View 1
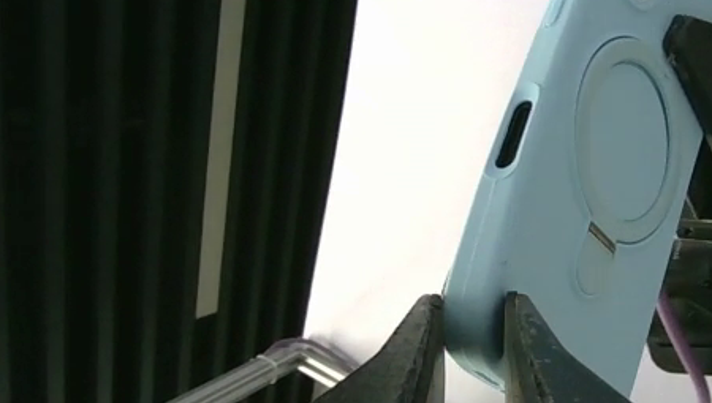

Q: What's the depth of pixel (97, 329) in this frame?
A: 219.0 cm.
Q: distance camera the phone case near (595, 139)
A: 17.0 cm.
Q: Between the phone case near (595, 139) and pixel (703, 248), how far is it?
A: 17.6 cm.
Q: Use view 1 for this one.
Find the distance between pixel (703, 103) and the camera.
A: 19.5 cm.
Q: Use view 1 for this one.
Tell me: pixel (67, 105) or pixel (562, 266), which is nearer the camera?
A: Pixel (562, 266).
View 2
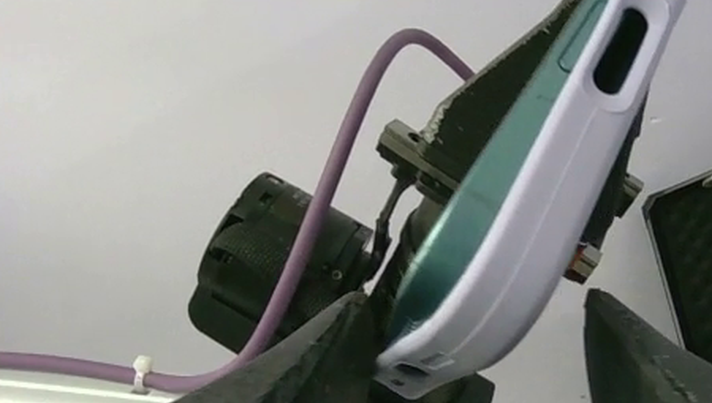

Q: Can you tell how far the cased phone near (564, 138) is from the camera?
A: 9.9 cm.
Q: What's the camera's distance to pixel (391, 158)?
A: 22.4 cm.
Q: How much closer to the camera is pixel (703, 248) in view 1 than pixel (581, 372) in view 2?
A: 39.5 cm.
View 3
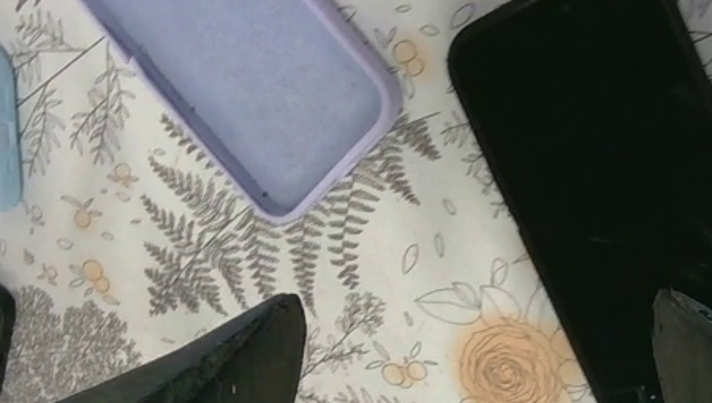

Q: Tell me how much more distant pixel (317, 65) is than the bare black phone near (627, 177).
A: 5.0 cm.
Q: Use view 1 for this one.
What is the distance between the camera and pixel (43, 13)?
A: 174.8 cm.
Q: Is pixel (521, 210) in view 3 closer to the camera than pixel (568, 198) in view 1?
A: No.
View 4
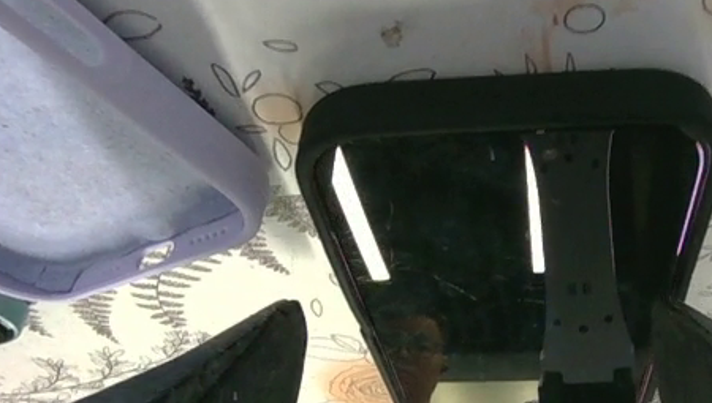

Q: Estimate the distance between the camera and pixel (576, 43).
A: 10.8 cm.
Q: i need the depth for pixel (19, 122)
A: 13.3 cm.
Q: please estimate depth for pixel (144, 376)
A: 10.3 cm.
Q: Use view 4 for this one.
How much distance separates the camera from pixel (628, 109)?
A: 10.6 cm.
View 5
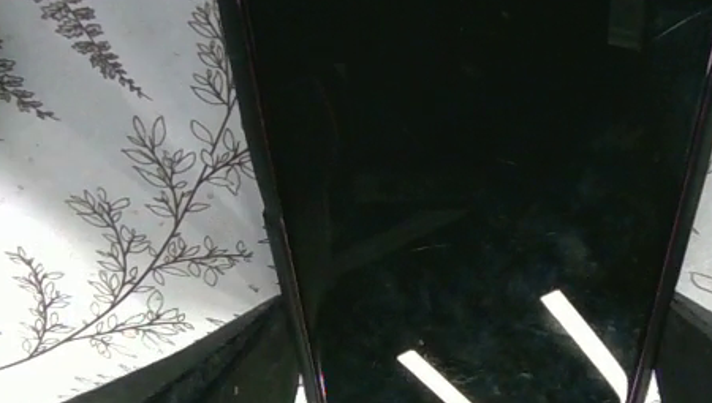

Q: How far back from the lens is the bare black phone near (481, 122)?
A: 10.4 cm.
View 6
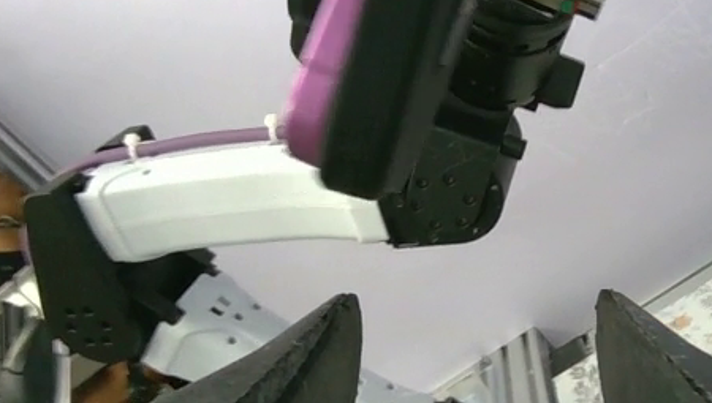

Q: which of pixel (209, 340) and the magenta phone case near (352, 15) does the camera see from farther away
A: Pixel (209, 340).
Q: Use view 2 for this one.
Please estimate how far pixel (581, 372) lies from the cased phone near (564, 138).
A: 66.6 cm.
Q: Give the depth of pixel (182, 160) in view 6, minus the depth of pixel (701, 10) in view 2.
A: -28.7 cm.
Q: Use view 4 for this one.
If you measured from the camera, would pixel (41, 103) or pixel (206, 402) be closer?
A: Pixel (206, 402).
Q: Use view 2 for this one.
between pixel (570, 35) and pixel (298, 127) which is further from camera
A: Pixel (298, 127).
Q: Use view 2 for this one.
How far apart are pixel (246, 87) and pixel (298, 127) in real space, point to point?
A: 5.9 cm.
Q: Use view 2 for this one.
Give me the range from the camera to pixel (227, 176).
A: 67.3 cm.
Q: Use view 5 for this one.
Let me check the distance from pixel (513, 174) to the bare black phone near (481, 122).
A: 1.1 cm.
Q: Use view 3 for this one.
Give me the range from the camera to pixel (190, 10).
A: 27.7 cm.
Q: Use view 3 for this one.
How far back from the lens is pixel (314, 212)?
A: 27.5 cm.
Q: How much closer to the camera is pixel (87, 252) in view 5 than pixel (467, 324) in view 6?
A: 65.4 cm.
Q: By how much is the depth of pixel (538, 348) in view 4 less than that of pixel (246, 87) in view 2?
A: 50.6 cm.
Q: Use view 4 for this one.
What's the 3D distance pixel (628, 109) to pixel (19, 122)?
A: 10.6 cm.
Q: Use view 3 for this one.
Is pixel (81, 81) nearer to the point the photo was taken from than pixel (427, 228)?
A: No.
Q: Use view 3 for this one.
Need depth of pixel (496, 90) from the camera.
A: 22.2 cm.
